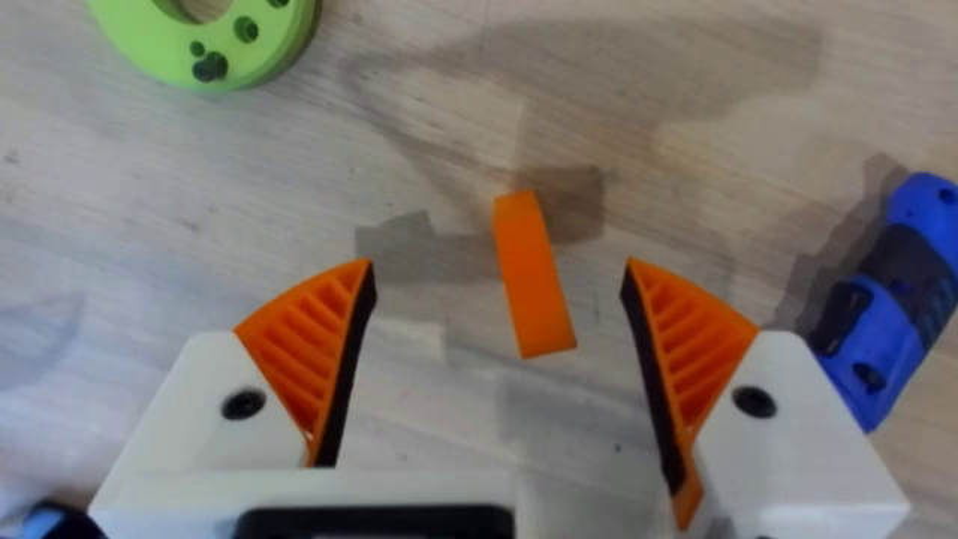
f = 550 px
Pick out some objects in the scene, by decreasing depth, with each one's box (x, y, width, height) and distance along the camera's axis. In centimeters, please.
- blue cordless screwdriver: [807, 172, 151, 261], 24.4 cm
- green plastic ring: [90, 0, 230, 91], 22.6 cm

